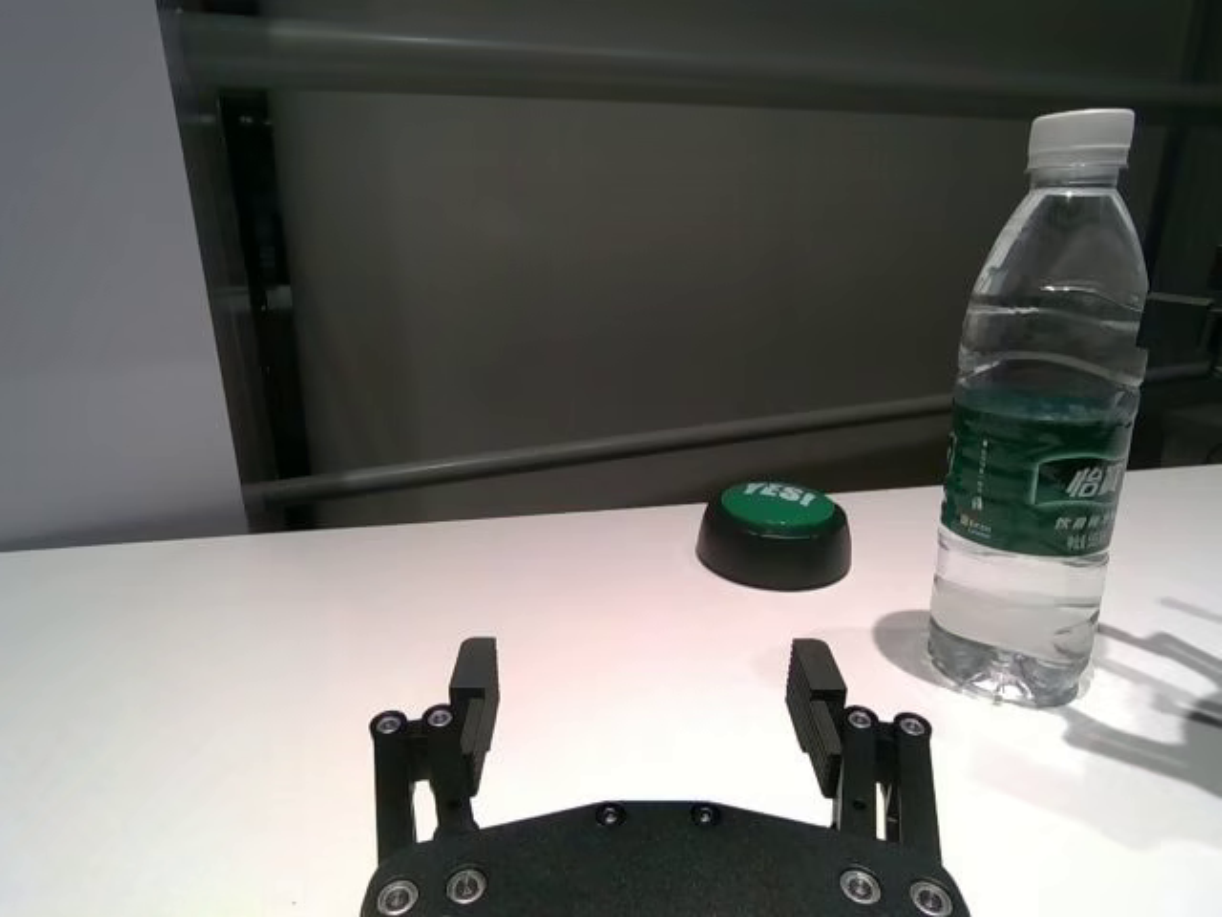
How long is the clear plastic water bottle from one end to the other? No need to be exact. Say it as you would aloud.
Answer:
Two hundred twenty-two millimetres.
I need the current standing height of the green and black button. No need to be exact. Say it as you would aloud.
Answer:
Thirty-eight millimetres.
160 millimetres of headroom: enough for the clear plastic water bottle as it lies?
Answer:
No.
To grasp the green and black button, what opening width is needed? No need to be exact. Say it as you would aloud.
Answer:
Eighty millimetres.
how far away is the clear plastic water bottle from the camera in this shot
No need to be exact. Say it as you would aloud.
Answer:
Two hundred sixty-five millimetres.
